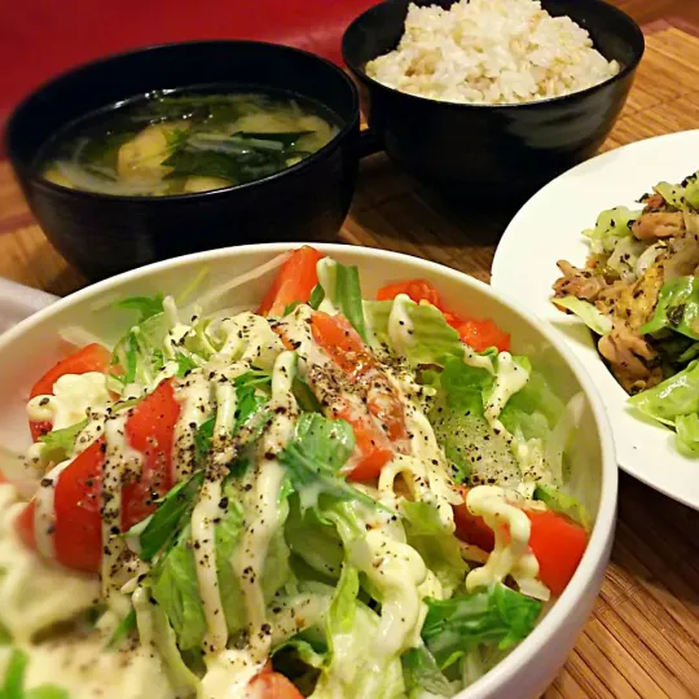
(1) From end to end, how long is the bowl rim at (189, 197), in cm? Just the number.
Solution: 11.2
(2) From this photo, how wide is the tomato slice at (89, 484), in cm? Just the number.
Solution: 2.1
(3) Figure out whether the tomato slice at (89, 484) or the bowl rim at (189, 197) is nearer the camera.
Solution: tomato slice
